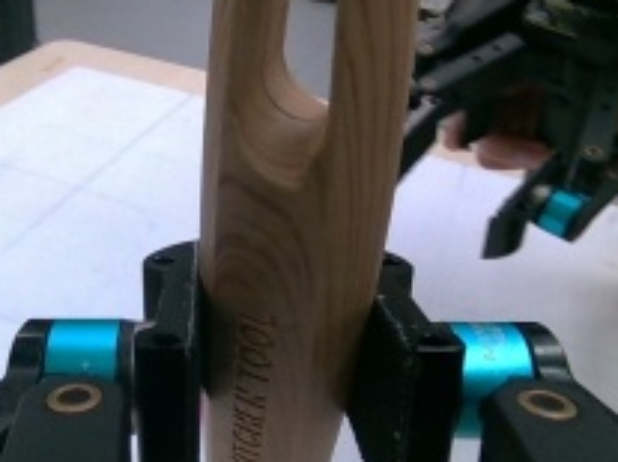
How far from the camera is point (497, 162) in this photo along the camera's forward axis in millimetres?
329

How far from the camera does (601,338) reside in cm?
41.0

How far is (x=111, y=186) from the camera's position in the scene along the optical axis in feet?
1.50

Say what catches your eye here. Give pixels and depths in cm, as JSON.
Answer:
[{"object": "wooden handle", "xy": [291, 207], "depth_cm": 8.0}]

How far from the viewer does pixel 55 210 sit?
42.3 cm

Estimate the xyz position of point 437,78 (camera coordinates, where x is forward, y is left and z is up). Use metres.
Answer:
(0.280, -0.051, 0.062)

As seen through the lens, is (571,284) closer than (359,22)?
No

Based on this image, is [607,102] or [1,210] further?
[1,210]

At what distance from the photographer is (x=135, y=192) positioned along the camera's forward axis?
456mm

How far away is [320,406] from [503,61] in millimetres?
221

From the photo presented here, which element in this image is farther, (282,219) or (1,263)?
(1,263)

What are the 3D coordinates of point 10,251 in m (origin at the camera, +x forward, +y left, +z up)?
(0.380, 0.185, -0.013)

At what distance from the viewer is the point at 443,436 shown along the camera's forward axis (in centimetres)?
8.2

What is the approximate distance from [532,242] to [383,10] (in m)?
0.44

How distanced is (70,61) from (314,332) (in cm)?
67.0

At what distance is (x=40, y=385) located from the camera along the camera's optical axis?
2.71 inches

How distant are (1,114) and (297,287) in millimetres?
517

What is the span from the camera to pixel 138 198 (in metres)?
0.45
